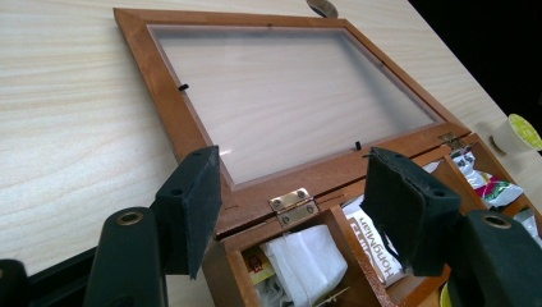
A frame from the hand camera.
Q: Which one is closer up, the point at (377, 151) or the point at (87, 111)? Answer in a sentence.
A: In the depth comparison of the point at (377, 151) and the point at (87, 111), the closer one is the point at (377, 151).
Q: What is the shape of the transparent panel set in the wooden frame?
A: Roughly rectangular
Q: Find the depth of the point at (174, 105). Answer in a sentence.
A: From the viewpoint of this photo, the point at (174, 105) is 16.4 centimetres away.
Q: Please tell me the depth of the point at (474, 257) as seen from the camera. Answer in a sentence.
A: Seen from the camera, the point at (474, 257) lies at a depth of 5.7 centimetres.
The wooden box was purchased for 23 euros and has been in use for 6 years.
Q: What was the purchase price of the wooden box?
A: The wooden box was purchased for 23 euros.
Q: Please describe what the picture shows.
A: The picture shows a black gripper above an open wooden box with a clear-panelled lid and compartments holding packets, resting on a light wood-grain surface.
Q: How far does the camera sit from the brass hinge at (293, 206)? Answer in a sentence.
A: The camera sees the brass hinge at (293, 206) at a depth of 14.2 centimetres.
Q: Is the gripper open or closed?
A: The gripper is open.
